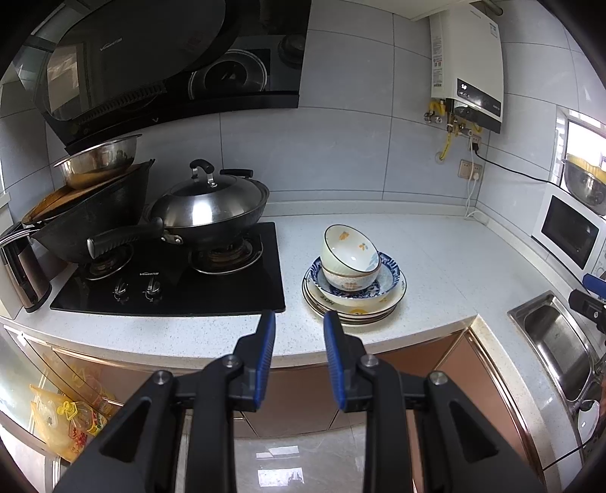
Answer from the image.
The surface at (181, 312) and the surface at (459, 123): how much farther off is the second one in metres? Format: JSON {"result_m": 0.257}
For this image, determine the depth of the surface at (319, 291). [metres] Format: JSON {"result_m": 0.399}
What's the as-the-crow-flies distance from the surface at (181, 312) to the surface at (446, 298) in metres? Format: JSON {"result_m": 0.565}
Work out how far the surface at (324, 147) is from the camera's viewpoint. [metres] Format: JSON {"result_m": 0.700}
Distance of the surface at (446, 298) from the lens in metres? Format: JSON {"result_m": 0.452}
Tell me the distance from the viewpoint to the surface at (292, 64). [metres] Format: JSON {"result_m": 0.498}
Is the surface at (379, 256) more distant from the camera than 0.3 m? Format: JSON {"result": true}
